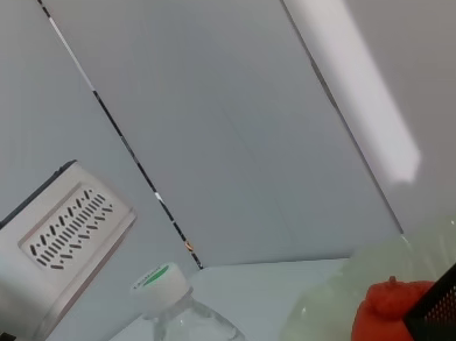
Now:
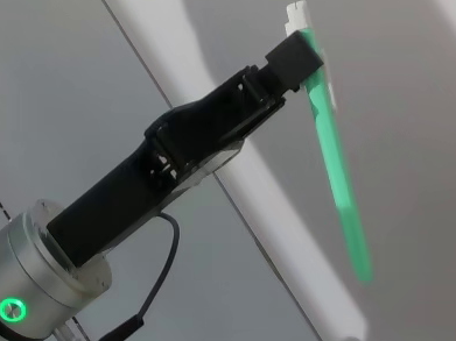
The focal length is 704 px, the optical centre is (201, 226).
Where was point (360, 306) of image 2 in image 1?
[416, 138]
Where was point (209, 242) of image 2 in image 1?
[262, 62]
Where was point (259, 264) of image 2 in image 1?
[313, 88]
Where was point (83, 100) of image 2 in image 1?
out of view
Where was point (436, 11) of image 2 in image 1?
out of view
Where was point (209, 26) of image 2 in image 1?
out of view
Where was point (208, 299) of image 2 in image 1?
[256, 121]
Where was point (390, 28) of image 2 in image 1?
out of view
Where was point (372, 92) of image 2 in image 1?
out of view
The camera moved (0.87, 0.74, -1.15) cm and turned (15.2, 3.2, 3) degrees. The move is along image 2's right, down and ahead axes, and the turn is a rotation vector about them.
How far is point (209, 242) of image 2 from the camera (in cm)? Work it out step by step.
In image 1: (262, 62)
Lens distortion: small
Corrected for the turn = (262, 62) rotated by (-15.2, -3.2, -3) degrees = (218, 250)
Shift in x = 218 - 209 = 9 px, too small to triangulate
Depth ≈ 73.3 cm
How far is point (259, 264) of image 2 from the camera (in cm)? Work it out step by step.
In image 1: (313, 88)
Lens distortion: small
Corrected for the turn = (313, 88) rotated by (-15.2, -3.2, -3) degrees = (269, 272)
Shift in x = 269 - 259 = 10 px
Pixels from centre = 269 - 201 = 68 px
Depth = (focal length × move right - pixels from centre × move ahead) / shift = (704 × 0.87 - 68 × (-1.15)) / 10 = (612.48 - (-78.2)) / 10 = 690.68 / 10 = 69.1 cm
